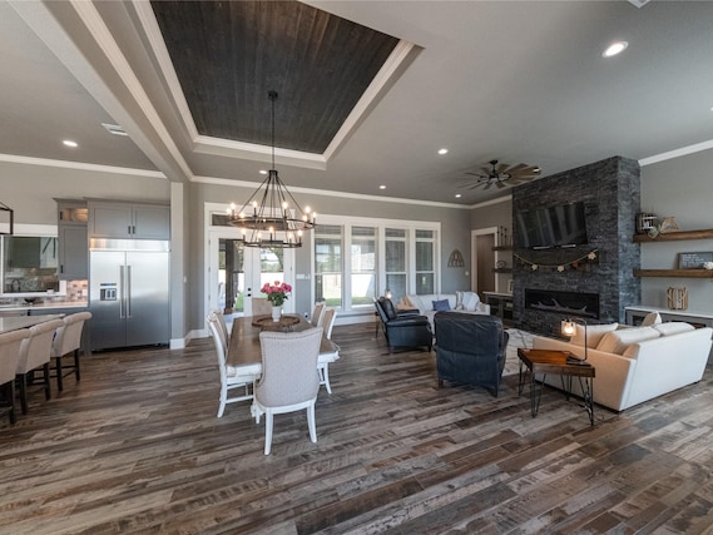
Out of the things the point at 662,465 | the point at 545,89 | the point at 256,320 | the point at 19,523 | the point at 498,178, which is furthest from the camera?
the point at 498,178

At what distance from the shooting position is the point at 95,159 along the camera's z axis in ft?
15.4

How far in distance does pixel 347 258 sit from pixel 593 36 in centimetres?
548

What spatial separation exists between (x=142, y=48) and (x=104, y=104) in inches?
26.4

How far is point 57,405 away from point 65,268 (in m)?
2.86

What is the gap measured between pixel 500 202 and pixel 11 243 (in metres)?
10.00

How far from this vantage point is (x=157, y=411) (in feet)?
9.32

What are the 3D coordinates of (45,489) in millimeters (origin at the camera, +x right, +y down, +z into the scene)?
(-2034, 1451, 1843)

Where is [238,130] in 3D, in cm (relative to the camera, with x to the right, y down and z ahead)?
(-174, -201, 416)

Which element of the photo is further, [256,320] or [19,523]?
[256,320]

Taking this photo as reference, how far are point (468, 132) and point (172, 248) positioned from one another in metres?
5.09

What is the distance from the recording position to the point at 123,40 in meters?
2.26

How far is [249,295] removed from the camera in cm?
603

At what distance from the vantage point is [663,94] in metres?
2.99

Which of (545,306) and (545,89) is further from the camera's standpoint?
(545,306)

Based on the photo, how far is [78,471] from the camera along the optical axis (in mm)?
2009

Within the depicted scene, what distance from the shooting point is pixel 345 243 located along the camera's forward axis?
22.8ft

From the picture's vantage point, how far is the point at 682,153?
450 cm

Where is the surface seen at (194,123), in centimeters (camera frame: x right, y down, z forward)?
(-226, -202, 394)

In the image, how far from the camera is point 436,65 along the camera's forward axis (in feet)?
8.13

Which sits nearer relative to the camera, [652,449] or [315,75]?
[652,449]

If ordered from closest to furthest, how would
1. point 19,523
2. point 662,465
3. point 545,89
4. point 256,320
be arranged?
point 19,523, point 662,465, point 545,89, point 256,320

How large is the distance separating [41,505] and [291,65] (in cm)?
380
